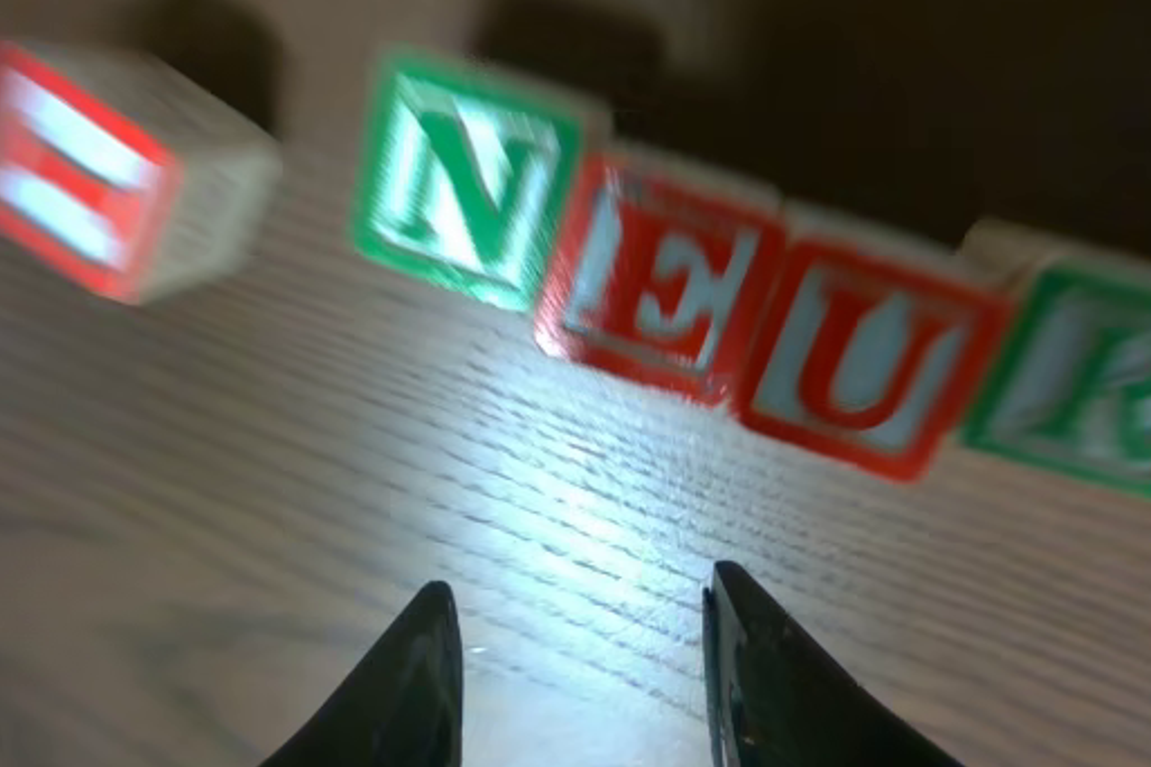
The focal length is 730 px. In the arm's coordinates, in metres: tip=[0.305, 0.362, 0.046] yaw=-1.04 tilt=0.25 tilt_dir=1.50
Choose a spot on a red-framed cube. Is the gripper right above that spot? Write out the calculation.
Red-framed cube: at (671, 234)
Spot straight below the gripper: (621, 464)
Gap right in the picture: about 0.010 m
Gap up in the picture: about 0.050 m
Picture right, in the arm's axes = (cos(yaw), sin(yaw)) = (cos(-1.04), sin(-1.04)) = (0.506, -0.862)
Picture up, in the arm's axes = (-sin(yaw), cos(yaw)) = (0.862, 0.506)
Move = gap right * picture right + gap up * picture up = 0.010 * (0.506, -0.862) + 0.050 * (0.862, 0.506) = (0.048, 0.017) m
Goal = tip + move = (0.305, 0.362) + (0.048, 0.017) = (0.353, 0.379) m
Length of the move = sqrt(0.048^2 + 0.017^2) = 0.051 m
Lined up (within 0.02 m)? 0.051 >= 0.02, so no
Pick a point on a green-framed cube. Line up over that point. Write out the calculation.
Green-framed cube: at (1131, 362)
Spot straight below the gripper: (621, 464)
Gap right in the picture: about 0.070 m
Gap up in the picture: about 0.035 m
Picture right, in the arm's axes = (cos(yaw), sin(yaw)) = (cos(-1.04), sin(-1.04)) = (0.506, -0.862)
Picture up, in the arm's axes = (-sin(yaw), cos(yaw)) = (0.862, 0.506)
Move = gap right * picture right + gap up * picture up = 0.070 * (0.506, -0.862) + 0.035 * (0.862, 0.506) = (0.066, -0.043) m
Goal = tip + move = (0.305, 0.362) + (0.066, -0.043) = (0.371, 0.319) m
Length of the move = sqrt(0.066^2 + (-0.043)^2) = 0.079 m
Lined up before moving (within 0.02 m)? 0.079 >= 0.02, so no
